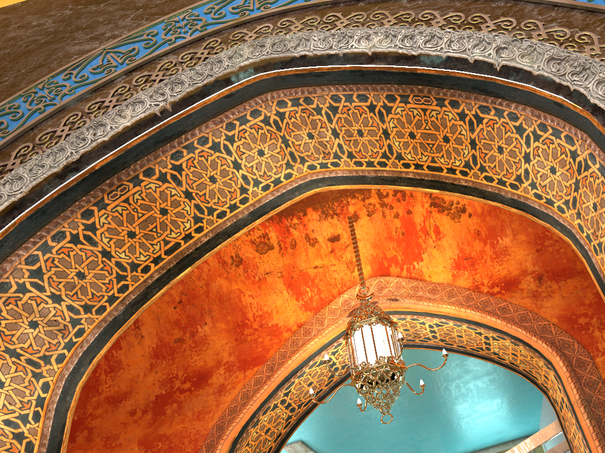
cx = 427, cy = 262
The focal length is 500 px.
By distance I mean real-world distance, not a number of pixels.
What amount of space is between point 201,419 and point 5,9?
431 centimetres

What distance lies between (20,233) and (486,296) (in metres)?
4.18

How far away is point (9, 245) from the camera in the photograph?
2856 mm

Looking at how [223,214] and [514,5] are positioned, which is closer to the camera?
[514,5]

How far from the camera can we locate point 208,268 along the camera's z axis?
578cm

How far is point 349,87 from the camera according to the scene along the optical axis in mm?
3297

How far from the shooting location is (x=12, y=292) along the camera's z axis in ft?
9.67

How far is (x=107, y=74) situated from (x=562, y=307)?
15.2 ft

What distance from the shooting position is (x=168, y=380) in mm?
5763

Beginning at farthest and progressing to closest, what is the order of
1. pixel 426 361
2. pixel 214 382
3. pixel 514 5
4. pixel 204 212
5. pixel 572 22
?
pixel 426 361, pixel 214 382, pixel 204 212, pixel 514 5, pixel 572 22

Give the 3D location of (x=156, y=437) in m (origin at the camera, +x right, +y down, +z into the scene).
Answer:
(-2.83, 1.89, 5.40)

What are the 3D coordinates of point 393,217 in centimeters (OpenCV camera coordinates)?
(-36, -52, 581)

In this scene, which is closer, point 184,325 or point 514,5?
point 514,5

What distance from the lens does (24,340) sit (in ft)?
10.1

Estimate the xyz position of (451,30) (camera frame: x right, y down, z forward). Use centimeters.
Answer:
(14, -140, 304)

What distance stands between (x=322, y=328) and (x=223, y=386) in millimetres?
1243

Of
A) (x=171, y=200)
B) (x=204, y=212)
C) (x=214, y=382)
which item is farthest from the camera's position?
(x=214, y=382)

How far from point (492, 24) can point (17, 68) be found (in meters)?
3.60

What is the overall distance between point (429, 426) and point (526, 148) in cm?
782

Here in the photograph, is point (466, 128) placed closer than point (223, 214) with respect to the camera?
Yes

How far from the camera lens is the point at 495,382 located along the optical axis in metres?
8.85

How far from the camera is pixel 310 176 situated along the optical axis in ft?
13.3

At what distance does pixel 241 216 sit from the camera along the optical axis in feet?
13.0
